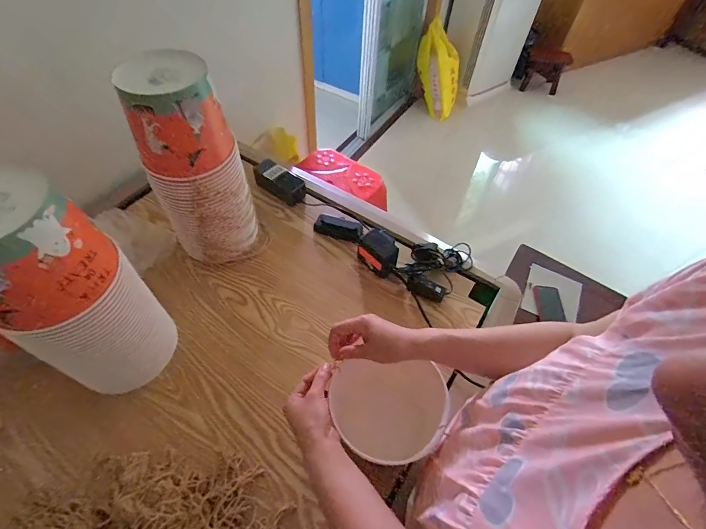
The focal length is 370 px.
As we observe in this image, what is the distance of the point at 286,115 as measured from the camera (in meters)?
1.485

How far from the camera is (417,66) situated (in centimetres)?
217.9

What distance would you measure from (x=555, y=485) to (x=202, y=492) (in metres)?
0.464

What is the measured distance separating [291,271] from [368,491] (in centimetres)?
46.1

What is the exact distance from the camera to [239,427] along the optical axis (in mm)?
595

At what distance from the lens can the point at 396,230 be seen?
2.802 feet

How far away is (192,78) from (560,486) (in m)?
0.632

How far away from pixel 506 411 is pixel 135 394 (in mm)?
570

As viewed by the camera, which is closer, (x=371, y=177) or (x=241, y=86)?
(x=371, y=177)

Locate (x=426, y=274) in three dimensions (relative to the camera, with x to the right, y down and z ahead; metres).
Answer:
(0.147, 0.020, 0.745)

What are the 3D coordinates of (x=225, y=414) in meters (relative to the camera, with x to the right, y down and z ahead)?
(-0.210, 0.245, 0.609)

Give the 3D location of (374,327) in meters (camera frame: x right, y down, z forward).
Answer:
(0.028, 0.084, 0.493)

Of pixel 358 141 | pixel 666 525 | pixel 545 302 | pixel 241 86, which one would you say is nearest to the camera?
pixel 666 525

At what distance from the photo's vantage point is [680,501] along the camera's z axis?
198mm

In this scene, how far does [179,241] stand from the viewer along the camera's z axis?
2.517 feet

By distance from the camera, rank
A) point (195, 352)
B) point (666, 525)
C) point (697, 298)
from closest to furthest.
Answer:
point (666, 525) < point (697, 298) < point (195, 352)

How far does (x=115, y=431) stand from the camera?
0.570 m

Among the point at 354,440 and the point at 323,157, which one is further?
the point at 323,157

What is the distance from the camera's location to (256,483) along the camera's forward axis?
0.540 metres

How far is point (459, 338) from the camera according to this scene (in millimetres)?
474

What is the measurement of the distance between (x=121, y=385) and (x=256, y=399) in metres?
0.216

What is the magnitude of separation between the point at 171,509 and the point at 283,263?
1.488 feet

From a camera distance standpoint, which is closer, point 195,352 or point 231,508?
point 231,508
